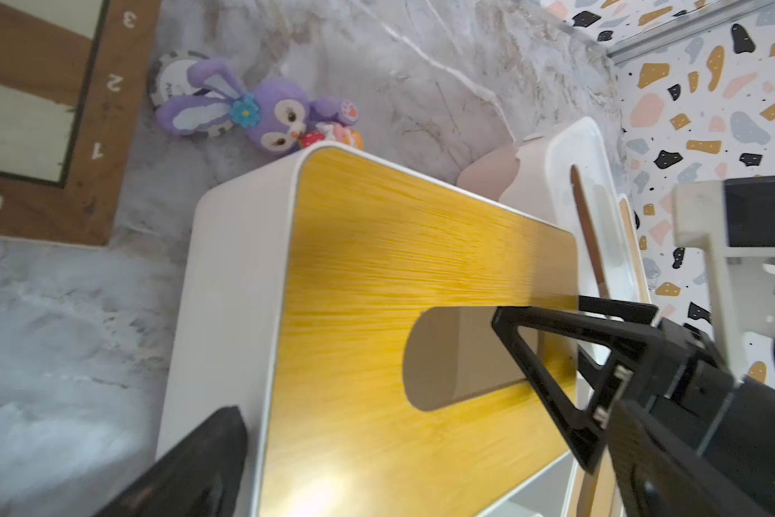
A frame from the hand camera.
How far ahead of the fingertips is the purple plush bunny near (260, 108), measured along the gripper's pointing direction? Use metres. Answer in JSON. Answer: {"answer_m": 0.12}
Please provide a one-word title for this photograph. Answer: Tabletop
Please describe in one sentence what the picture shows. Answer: A black gripper is positioned over a white box with a yellow wood-grain top and an elongated opening, on a grey marbled surface with a purple toy bunny and a wooden frame bearing numbers nearby.
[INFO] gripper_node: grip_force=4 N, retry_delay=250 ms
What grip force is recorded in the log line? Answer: The recorded grip force is 4 N.
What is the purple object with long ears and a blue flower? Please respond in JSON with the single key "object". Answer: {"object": "toy bunny"}
How far do the fingertips need to slide left or right to match up with the purple plush bunny near (260, 108)? Use metres. Answer in JSON. Count right as positive. Answer: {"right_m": -0.08}
